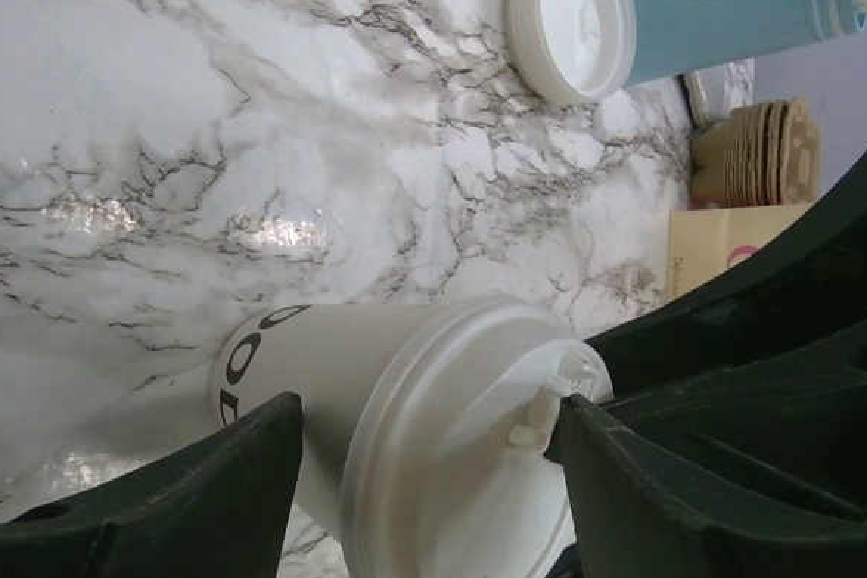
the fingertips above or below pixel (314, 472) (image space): above
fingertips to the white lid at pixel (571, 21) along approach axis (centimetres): 28
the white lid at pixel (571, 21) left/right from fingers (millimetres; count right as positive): +76
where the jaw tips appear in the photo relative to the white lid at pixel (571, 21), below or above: below
